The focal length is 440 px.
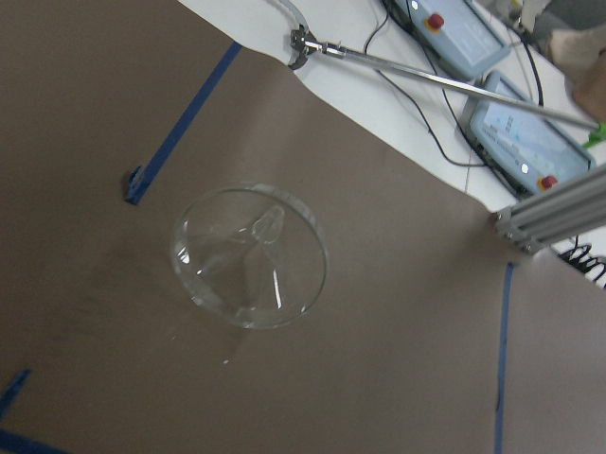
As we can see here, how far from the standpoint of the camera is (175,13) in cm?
42.6

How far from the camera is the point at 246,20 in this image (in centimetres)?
62.5

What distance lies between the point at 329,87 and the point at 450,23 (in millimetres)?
340

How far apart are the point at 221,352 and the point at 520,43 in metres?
1.02

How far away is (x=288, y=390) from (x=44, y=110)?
283 millimetres

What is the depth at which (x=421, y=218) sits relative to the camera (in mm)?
481

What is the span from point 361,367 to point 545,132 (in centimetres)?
70.9

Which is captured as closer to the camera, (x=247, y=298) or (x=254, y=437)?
(x=254, y=437)

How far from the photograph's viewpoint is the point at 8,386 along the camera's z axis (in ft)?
0.85

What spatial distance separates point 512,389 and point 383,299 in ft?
0.56

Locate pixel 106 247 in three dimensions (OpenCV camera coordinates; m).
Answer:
(-0.141, 0.013, 0.316)

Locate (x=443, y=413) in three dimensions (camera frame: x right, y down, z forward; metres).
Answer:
(0.127, 0.167, 0.397)

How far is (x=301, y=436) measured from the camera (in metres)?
0.33

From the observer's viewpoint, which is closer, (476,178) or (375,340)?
(375,340)

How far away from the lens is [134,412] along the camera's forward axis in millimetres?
285

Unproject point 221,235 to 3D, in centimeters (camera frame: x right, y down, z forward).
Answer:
(-6.7, 0.5, 36.2)

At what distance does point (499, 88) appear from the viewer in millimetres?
826

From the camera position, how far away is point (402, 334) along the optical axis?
410 millimetres

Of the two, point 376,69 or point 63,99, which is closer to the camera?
point 63,99

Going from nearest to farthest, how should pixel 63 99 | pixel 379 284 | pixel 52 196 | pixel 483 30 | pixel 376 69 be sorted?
1. pixel 52 196
2. pixel 63 99
3. pixel 379 284
4. pixel 376 69
5. pixel 483 30

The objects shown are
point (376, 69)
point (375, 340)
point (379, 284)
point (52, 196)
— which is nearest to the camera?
point (52, 196)

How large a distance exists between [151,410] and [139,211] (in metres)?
0.14

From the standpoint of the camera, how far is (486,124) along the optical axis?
2.511 ft
